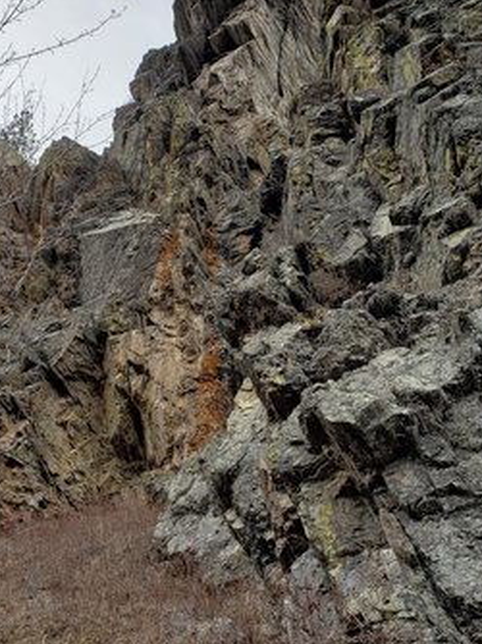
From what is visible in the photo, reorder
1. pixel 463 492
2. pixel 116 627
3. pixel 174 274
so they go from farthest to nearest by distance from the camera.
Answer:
pixel 174 274, pixel 116 627, pixel 463 492

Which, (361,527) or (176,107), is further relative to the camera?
(176,107)

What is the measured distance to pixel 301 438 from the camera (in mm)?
8284

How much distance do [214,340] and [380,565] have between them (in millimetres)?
9798

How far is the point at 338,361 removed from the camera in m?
8.79

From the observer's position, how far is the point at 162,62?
2948cm

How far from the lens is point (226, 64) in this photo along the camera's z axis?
78.4 feet

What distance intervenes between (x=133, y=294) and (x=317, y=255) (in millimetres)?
6282

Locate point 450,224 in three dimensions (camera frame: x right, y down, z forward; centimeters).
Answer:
(318, -147, 1056)

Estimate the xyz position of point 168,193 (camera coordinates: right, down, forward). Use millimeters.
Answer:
(-2093, -3717, 20542)

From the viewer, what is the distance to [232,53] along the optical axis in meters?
24.6

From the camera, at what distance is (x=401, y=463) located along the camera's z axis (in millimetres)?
6809

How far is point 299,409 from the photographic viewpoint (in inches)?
316

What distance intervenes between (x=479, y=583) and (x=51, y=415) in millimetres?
13435

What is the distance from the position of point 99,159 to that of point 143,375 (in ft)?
35.3

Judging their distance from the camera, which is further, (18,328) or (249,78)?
(249,78)

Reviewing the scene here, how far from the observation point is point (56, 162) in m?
21.5

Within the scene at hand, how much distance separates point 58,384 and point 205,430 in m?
4.70

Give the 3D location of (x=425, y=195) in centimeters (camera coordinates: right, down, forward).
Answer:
(311, -213, 1176)

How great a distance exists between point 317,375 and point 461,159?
4.94 meters

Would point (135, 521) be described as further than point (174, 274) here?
No

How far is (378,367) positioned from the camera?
8036 millimetres

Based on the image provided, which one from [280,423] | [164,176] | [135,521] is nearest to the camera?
[280,423]
